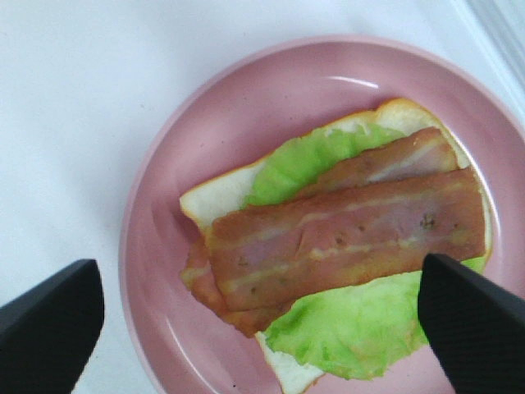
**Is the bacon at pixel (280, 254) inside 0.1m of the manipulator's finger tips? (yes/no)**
Yes

